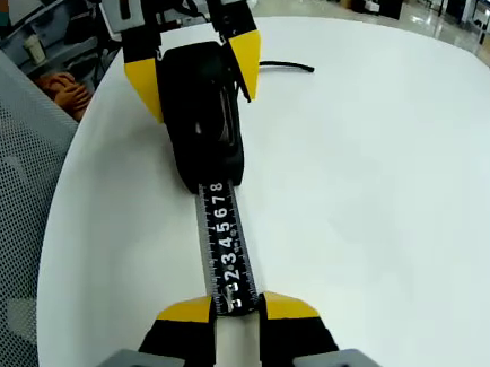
open gripper how much for the tape measure? -> roughly 2.5 cm
